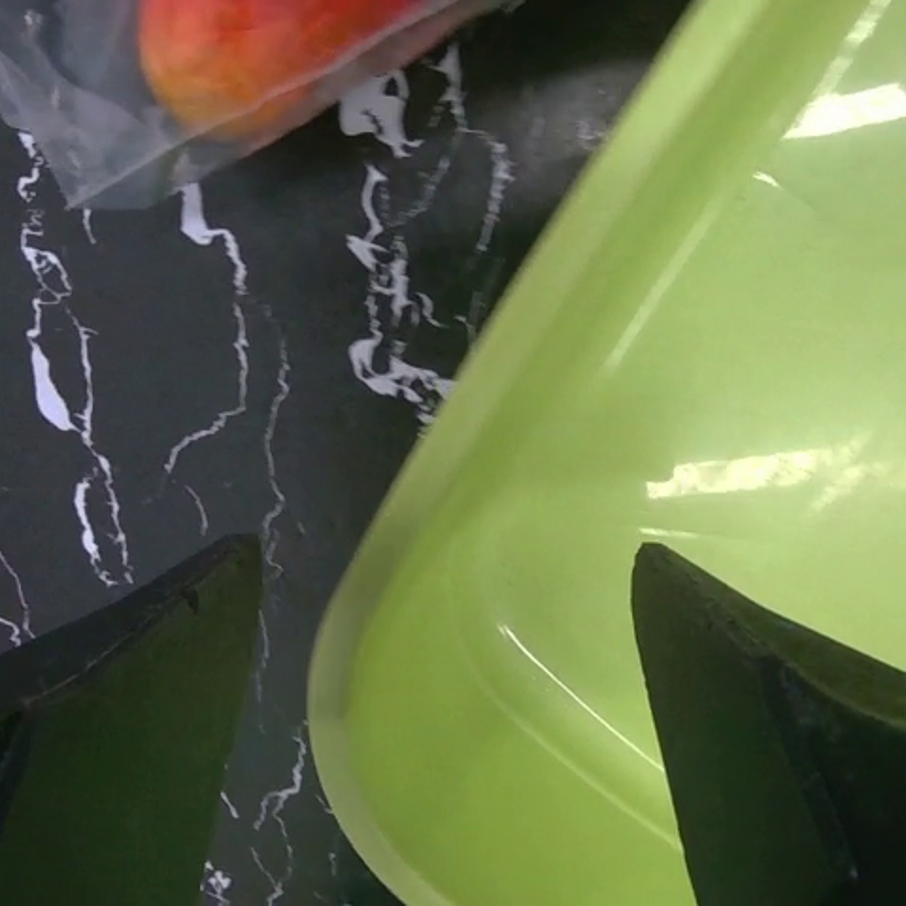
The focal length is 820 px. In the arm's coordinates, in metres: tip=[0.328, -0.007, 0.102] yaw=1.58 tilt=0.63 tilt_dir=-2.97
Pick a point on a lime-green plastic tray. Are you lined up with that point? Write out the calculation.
Lime-green plastic tray: at (872, 359)
Going straight down, the gripper lands at: (482, 448)
Gap right in the image ~ 0.101 m
Gap up in the image ~ 0.028 m
Image right, in the arm's axes = (cos(yaw), sin(yaw)) = (cos(1.58), sin(1.58)) = (-0.009, 1.000)
Image up, in the arm's axes = (-sin(yaw), cos(yaw)) = (-1.000, -0.009)
Move = gap right * image right + gap up * image up = 0.101 * (-0.009, 1.000) + 0.028 * (-1.000, -0.009) = (-0.029, 0.101) m
Target = tip + move = (0.328, -0.007) + (-0.029, 0.101) = (0.299, 0.094) m
Length of the move = sqrt((-0.029)**2 + 0.101**2) = 0.105 m
Lined up (within 0.02 m)? 0.105 >= 0.02, so no
